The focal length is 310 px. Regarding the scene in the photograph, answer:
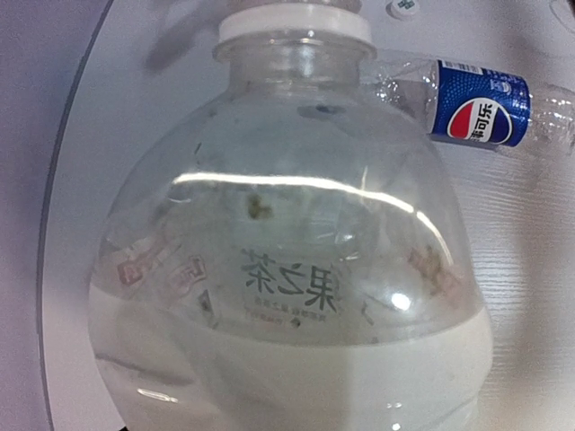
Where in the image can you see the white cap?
(295, 20)

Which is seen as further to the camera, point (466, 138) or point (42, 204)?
point (42, 204)

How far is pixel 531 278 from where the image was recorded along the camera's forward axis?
20.3cm

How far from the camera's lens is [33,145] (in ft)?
1.159

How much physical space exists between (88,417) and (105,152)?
374 millimetres

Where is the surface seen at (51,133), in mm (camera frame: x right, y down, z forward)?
(-376, -124, 382)

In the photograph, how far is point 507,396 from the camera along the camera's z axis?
0.631 feet

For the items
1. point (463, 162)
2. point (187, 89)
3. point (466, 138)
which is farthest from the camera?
point (187, 89)

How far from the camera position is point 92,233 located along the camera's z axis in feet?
1.069

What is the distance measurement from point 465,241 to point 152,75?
38.6 centimetres

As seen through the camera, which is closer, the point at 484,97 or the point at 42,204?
the point at 484,97

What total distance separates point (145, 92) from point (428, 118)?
1.029ft

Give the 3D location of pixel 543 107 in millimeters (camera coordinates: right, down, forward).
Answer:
(252, -101, 213)

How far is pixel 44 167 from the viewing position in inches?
14.85

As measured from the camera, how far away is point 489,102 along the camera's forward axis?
0.584 feet

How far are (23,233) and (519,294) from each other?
0.620m

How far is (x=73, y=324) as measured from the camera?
1.058 ft

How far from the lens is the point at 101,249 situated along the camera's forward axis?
316mm

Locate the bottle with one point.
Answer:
(288, 268)
